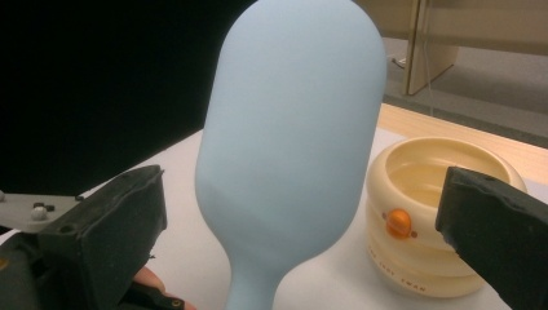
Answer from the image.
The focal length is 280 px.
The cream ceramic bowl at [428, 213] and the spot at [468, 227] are four inches apart.
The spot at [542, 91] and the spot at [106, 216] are eighty-four inches apart.
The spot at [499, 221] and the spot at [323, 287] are eight inches apart.
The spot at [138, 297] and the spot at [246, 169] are five inches apart.
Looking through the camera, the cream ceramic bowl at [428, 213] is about seven inches away.
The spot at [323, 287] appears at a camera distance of ten inches.
